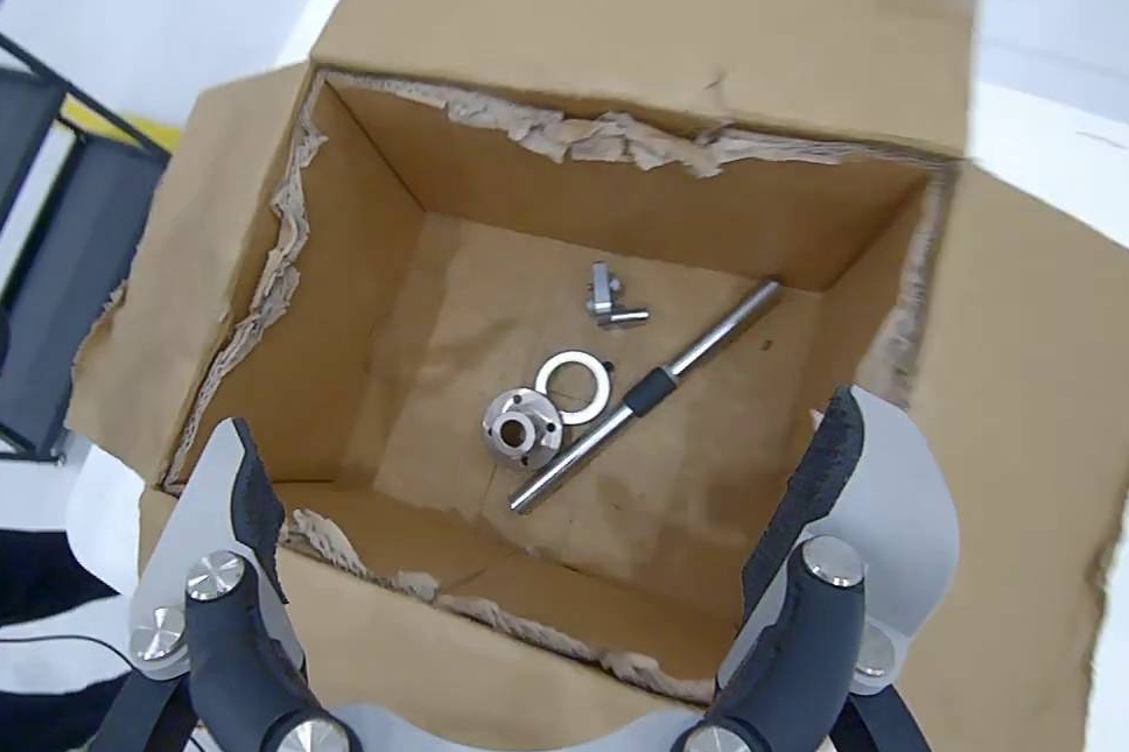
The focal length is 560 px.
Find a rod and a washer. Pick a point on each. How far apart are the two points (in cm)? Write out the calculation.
Rod: pixel (661, 379), depth: about 35.7 cm
Washer: pixel (589, 362), depth: about 37.6 cm
Gap across the image: about 4.6 cm
Depth gap = 37.6 - 35.7 = 1.9 cm
Straight-line distance = sqrt(gap across the image^2 + depth gap^2) = sqrt(4.6^2 + 1.9^2) = 5.0 cm
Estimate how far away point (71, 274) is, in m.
1.160
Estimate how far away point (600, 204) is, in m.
0.329
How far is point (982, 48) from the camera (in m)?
0.968
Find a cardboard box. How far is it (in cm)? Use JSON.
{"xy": [703, 102], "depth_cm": 23.6}
